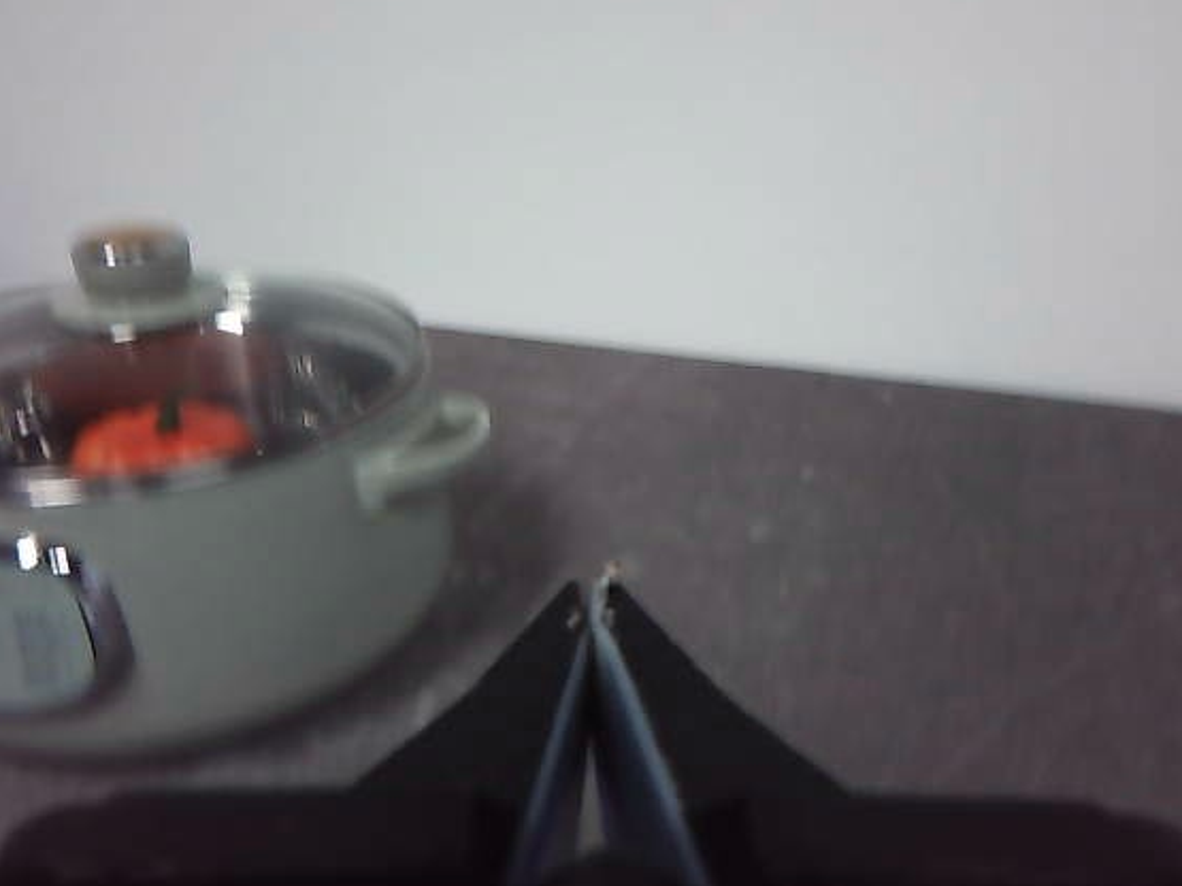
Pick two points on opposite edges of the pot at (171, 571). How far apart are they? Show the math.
Real size ≈ 20.8 cm
Edges: (191, 250), (191, 746)
Size in pixels = 746 − 250 = 496 px
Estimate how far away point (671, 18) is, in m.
0.73
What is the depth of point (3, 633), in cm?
33.3
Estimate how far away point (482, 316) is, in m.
0.89
